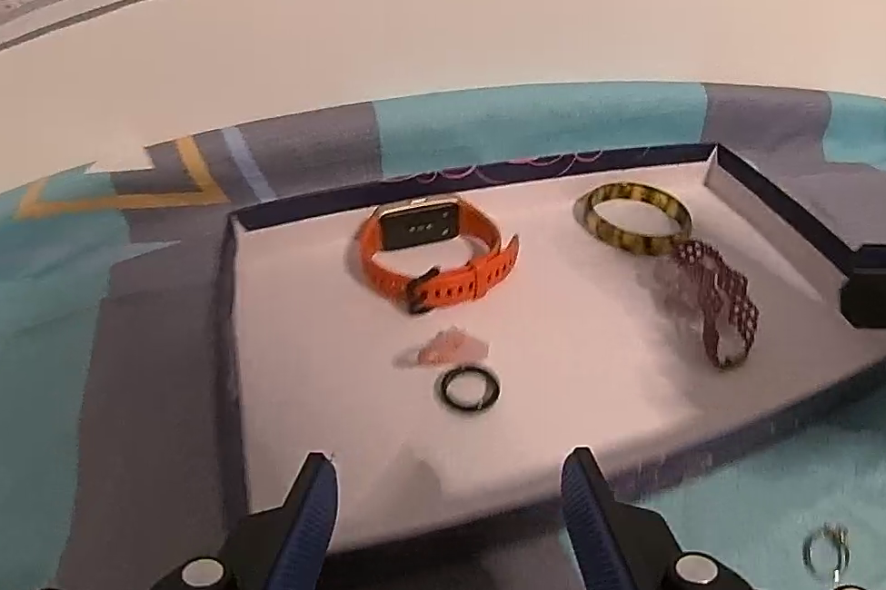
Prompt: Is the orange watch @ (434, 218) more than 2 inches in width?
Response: Yes

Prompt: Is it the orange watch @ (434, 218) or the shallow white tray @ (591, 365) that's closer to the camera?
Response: The shallow white tray

